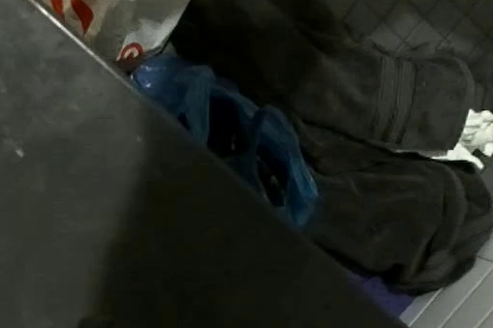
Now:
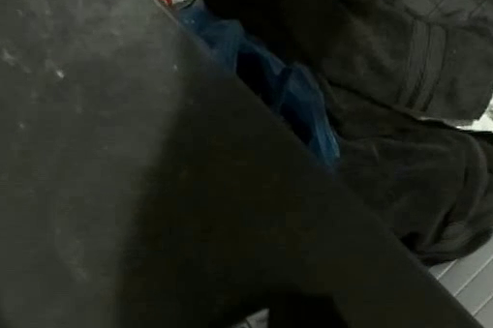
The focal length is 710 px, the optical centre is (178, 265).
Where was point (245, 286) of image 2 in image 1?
out of view
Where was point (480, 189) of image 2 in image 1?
[460, 217]
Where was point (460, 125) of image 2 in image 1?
[435, 155]
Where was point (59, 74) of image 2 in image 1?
[19, 153]
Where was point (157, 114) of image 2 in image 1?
[121, 187]
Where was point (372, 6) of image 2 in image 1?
[340, 44]
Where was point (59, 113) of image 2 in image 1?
[20, 192]
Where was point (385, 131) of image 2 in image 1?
[362, 165]
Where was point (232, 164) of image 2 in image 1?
[202, 232]
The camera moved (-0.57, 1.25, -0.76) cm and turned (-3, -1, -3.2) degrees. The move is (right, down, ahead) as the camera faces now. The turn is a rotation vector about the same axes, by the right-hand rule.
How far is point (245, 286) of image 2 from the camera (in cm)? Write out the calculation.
Match in image 1: out of view, so can't triangulate
Depth by eye ≈ 25.8 cm
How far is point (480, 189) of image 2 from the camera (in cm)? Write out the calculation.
Match in image 1: (460, 217)
Lens distortion: small
With the camera's turn undone = (460, 217) rotated by (3, 1, 3.2) degrees = (479, 195)
Disparity in y = 195 − 189 = 6 px, too small to triangulate
Depth by eye ≈ 115.5 cm
